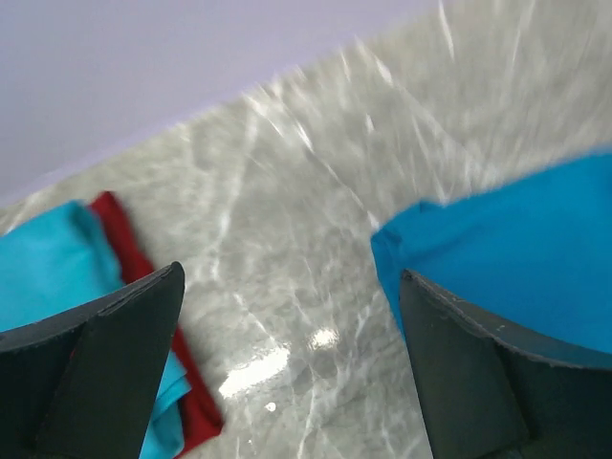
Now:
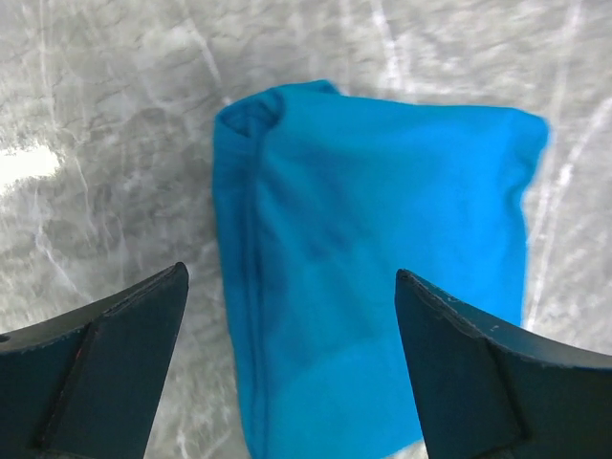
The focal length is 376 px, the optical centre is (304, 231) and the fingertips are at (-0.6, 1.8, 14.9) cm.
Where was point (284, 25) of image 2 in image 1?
[391, 171]
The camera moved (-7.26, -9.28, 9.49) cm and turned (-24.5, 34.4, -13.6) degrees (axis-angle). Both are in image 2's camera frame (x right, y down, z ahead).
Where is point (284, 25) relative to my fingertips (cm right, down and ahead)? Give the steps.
Match in image 1: (391, 171)
Lens distortion: small
Without the rotation = (391, 171) rotated by (24.5, -34.4, 13.6) degrees = (188, -30)
Parallax in x = 188 - 284 = -96 px
Pixels from centre = 188 - 304 = -116 px
Depth = (focal length × move right - pixels from centre × move ahead) / parallax = (376 × (-7.26) - (-116) × 9.49) / (-96) = (-2729.76 - (-1100.84)) / (-96) = -1628.92 / (-96) = 17.0 cm
Right of the camera = (x - centre x) × depth / focal length = (284 - 304) × 17.0 / 376 = -0.9 cm
Down from the camera = (y - centre y) × depth / focal length = (25 - 231) × 17.0 / 376 = -9.3 cm
Offset = (right, down, depth) - fingertips = (-0.9, -9.3, 17.0) - (-0.6, 1.8, 14.9) = (-0.3, -11.1, 2.1) cm
Would the fingertips close on that exact spot? no
